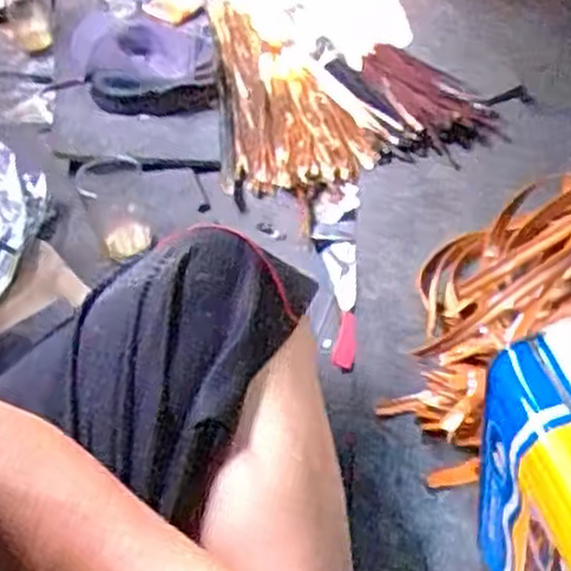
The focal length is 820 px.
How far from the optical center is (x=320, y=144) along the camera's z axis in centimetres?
99.5

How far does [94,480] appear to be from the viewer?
38.0cm

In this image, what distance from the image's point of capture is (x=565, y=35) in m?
1.143

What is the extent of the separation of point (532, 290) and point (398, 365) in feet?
0.453

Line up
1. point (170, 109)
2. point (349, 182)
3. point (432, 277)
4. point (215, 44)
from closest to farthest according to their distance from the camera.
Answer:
point (432, 277)
point (349, 182)
point (170, 109)
point (215, 44)

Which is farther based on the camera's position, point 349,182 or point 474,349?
point 349,182

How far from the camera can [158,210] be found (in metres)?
0.927

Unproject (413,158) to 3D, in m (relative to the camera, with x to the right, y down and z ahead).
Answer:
(0.152, -0.151, 0.960)

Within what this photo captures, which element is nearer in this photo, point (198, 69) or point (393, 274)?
point (393, 274)

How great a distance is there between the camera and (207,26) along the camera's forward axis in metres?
1.283

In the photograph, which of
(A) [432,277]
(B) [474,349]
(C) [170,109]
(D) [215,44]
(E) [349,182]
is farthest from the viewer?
(D) [215,44]

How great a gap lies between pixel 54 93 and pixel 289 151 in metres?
0.385

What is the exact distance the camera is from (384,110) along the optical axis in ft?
3.378

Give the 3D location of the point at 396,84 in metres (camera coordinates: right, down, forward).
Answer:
(0.148, -0.268, 1.070)

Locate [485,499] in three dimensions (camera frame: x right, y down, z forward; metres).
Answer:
(0.128, 0.136, 0.522)

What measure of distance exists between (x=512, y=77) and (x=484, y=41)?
0.253 feet

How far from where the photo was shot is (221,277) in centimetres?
58.4

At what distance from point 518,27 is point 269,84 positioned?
37.8 cm

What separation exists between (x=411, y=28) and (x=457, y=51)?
3.90 inches

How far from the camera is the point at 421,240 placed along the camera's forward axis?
2.796 feet

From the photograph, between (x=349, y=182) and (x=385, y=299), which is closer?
(x=385, y=299)

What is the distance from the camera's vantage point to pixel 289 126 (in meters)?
1.036

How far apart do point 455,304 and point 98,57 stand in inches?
27.62
